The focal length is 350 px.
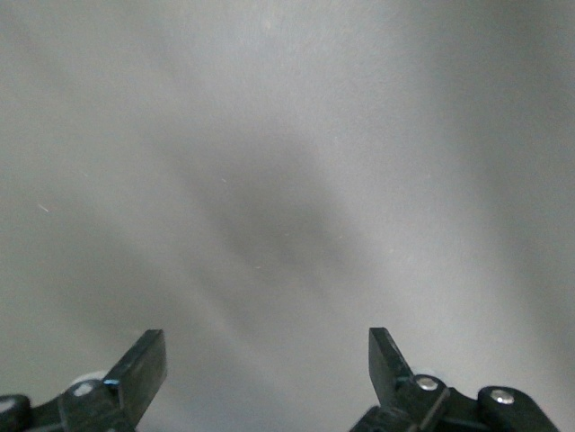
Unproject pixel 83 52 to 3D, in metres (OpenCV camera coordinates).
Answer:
(-0.166, -0.134, 0.277)

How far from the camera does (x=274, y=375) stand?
1.333 feet

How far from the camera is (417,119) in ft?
0.97

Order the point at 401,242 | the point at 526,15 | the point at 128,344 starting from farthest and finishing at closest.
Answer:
1. the point at 128,344
2. the point at 401,242
3. the point at 526,15

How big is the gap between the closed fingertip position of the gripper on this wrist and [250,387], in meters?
0.29

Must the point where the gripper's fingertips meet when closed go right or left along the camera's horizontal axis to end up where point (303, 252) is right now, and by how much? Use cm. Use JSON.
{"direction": "right", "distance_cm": 2.3}

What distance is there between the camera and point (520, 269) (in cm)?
35.1

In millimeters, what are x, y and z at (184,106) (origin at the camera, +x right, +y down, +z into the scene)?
(-89, -95, 293)

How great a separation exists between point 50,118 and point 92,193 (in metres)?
0.07

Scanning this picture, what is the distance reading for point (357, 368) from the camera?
0.40 meters

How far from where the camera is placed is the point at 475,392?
1.364 ft

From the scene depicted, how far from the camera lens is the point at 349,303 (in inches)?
14.48

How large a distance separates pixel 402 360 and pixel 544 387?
0.42m

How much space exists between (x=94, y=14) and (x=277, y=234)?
0.762ft

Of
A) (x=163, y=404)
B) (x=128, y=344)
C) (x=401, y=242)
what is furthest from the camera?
(x=163, y=404)

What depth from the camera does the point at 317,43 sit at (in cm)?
27.4

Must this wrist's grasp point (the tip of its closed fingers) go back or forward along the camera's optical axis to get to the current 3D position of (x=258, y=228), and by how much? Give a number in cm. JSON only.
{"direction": "forward", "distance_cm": 17.1}

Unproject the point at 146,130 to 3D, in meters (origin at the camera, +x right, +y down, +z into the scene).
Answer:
(-0.124, -0.077, 0.301)

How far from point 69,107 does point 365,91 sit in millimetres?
250

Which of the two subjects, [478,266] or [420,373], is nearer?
[478,266]

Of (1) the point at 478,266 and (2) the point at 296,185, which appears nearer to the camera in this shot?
(2) the point at 296,185

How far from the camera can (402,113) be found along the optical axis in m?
0.29

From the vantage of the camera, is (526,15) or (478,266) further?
(478,266)

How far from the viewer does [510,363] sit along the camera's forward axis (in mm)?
398

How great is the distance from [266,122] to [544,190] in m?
0.26

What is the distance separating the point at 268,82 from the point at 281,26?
0.04 m

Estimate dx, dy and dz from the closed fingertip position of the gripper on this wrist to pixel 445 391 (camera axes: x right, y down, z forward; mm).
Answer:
(56, -12, -62)
